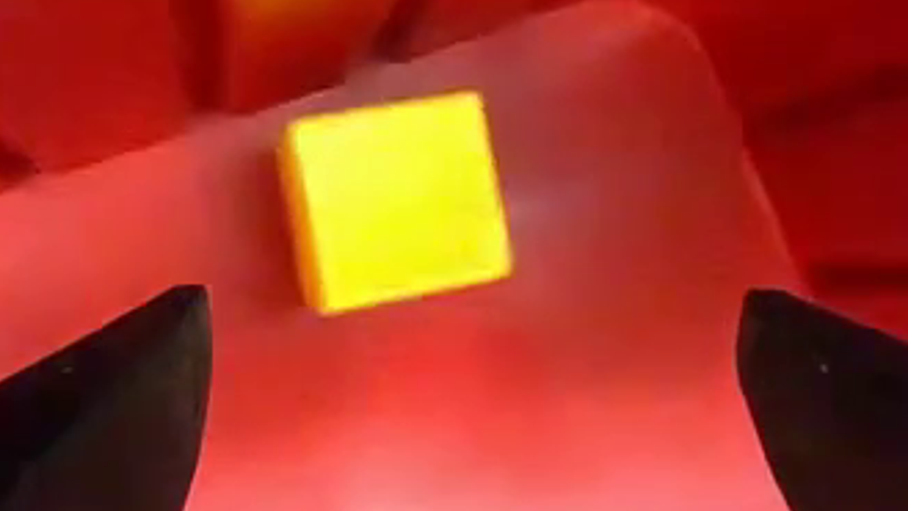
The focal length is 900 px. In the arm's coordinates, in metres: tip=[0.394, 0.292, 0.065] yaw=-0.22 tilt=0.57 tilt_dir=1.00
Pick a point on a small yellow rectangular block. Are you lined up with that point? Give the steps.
Small yellow rectangular block: at (385, 167)
Spot straight below the gripper: (388, 332)
Gap right in the image ≈ -0.007 m
Gap up in the image ≈ 0.024 m
Image right, in the arm's axes = (cos(yaw), sin(yaw)) = (cos(-0.22), sin(-0.22)) = (0.976, -0.218)
Image up, in the arm's axes = (-sin(yaw), cos(yaw)) = (0.218, 0.976)
Move = gap right × image right + gap up × image up = -0.007 × (0.976, -0.218) + 0.024 × (0.218, 0.976) = (-0.002, 0.025) m
Target = tip + move = (0.394, 0.292) + (-0.002, 0.025) = (0.392, 0.317) m
Length of the move = √((-0.002)² + 0.025²) = 0.025 m
Lined up (within 0.02 m)? 0.025 ≥ 0.02, so no
